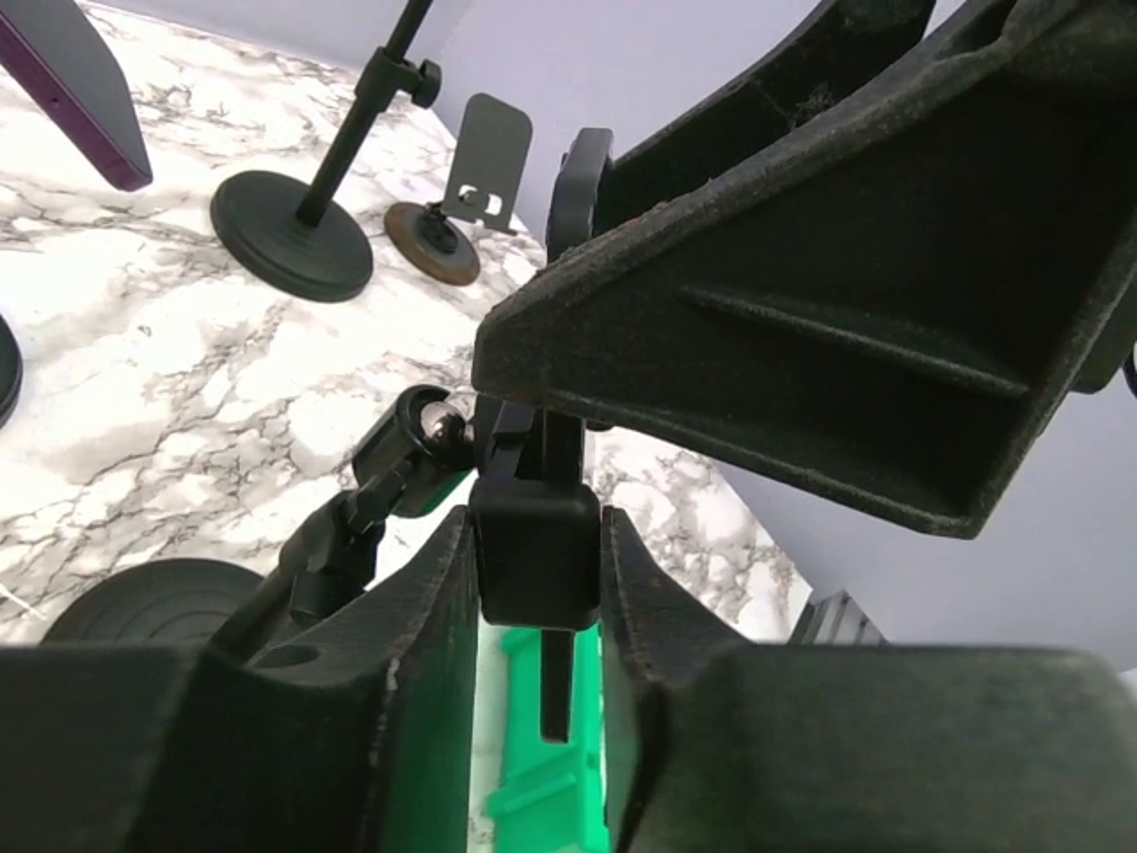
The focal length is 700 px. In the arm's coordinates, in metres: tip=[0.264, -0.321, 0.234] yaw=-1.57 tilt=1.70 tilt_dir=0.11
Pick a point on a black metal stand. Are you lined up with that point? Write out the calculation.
Black metal stand: pixel (290, 235)
Where the gripper would land if it went straight down: (196, 830)
Error right in the image ≈ -0.089 m, after correcting for the viewing angle (in raw pixels, the point is right of the landing spot)
Error up in the image ≈ 0.342 m
Image right, in the arm's axes = (cos(yaw), sin(yaw)) = (cos(-1.57), sin(-1.57)) = (0.001, -1.000)
Image up, in the arm's axes = (-sin(yaw), cos(yaw)) = (1.000, 0.001)
Move = error right · image right + error up · image up = -0.089 · (0.001, -1.000) + 0.342 · (1.000, 0.001) = (0.342, 0.089) m
Target = tip + move = (0.264, -0.321) + (0.342, 0.089) = (0.606, -0.232) m
Length of the move = √(0.342² + 0.089²) = 0.353 m
Lined up (within 0.02 m)? 0.353 ≥ 0.02, so no
